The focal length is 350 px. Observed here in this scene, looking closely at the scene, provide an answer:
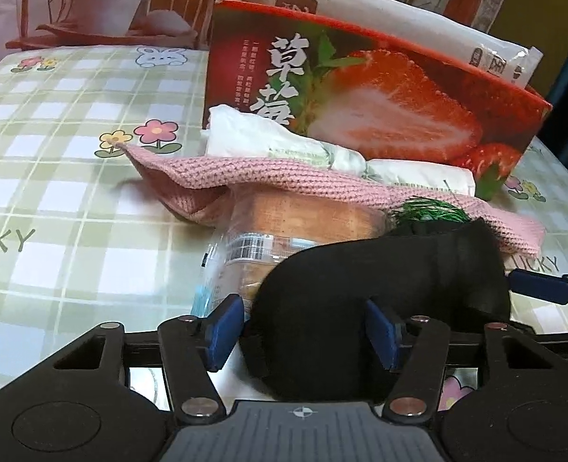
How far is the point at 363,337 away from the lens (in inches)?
5.83

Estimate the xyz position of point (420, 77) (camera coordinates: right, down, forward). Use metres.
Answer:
(0.106, -0.120, 0.243)

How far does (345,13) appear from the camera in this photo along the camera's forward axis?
220mm

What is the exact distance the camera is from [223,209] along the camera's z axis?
22.3cm

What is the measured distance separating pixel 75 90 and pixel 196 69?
15.5 cm

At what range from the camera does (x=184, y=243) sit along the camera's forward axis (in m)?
0.227

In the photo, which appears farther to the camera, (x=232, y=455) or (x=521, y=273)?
(x=521, y=273)

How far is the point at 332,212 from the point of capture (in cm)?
21.4

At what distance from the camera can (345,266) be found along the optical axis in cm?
16.1

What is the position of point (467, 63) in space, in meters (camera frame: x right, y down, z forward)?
(0.146, -0.133, 0.232)

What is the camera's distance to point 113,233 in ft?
0.721

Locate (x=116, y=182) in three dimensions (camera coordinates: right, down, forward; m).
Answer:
(-0.129, -0.036, 0.250)

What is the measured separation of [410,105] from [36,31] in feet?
2.310

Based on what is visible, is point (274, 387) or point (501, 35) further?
point (501, 35)

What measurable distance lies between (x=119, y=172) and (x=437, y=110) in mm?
264

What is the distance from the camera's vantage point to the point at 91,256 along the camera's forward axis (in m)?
0.204

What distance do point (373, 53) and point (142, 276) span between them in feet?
0.729

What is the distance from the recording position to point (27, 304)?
17.0cm

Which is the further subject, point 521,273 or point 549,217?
point 549,217

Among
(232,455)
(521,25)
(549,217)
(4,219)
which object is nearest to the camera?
(232,455)

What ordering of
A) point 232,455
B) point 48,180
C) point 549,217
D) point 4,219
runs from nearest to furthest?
point 232,455, point 4,219, point 48,180, point 549,217

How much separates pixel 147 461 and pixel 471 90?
306mm

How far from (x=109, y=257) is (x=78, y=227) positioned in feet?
0.122
